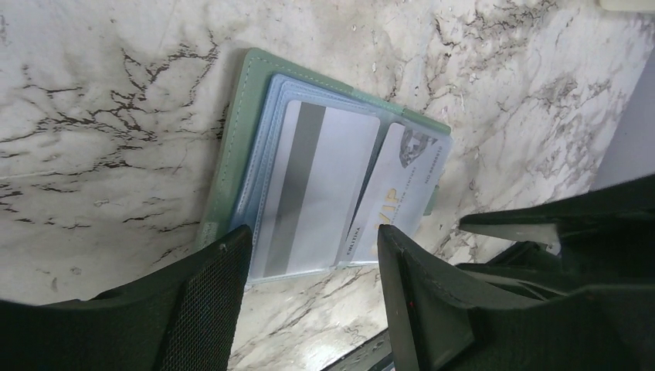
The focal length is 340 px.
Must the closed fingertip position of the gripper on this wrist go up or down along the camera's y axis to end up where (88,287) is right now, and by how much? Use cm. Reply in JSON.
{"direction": "down", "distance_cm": 1.8}

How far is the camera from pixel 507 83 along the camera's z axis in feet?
0.871

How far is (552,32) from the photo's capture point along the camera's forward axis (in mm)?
283

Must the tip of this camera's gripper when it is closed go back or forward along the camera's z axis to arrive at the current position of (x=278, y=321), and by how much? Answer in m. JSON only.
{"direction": "forward", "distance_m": 0.051}

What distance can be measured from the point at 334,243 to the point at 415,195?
0.067m

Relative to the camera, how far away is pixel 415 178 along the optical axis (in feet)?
0.682

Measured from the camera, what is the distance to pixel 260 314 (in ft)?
0.617

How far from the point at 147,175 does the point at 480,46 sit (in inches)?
8.50

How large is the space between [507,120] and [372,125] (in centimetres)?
18.5

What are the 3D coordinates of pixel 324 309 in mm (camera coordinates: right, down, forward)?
(-4, 81, 226)

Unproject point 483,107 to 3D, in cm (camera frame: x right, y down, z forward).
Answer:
(11.7, -6.4, 25.6)

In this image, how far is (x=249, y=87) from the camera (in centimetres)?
12.8

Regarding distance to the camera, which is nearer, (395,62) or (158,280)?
(158,280)

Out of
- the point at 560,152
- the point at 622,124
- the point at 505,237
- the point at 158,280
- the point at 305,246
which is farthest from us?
the point at 622,124

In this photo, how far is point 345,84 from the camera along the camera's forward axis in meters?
0.162

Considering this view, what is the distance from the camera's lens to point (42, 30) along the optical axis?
0.090 meters

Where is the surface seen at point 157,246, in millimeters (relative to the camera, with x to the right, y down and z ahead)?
(-69, 23, 134)

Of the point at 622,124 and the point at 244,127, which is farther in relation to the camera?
the point at 622,124

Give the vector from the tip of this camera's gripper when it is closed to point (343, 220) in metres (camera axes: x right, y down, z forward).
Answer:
(0.014, -0.002, 0.030)

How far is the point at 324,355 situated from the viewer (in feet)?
0.821

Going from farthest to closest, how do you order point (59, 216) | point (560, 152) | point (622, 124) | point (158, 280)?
point (622, 124) → point (560, 152) → point (59, 216) → point (158, 280)

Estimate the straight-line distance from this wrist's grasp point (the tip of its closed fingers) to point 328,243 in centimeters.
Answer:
3.2

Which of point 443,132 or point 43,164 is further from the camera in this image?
point 443,132

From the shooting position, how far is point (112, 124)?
0.354 ft

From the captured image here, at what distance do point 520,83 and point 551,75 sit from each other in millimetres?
62

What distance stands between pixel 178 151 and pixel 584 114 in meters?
0.499

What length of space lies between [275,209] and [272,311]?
0.075 meters
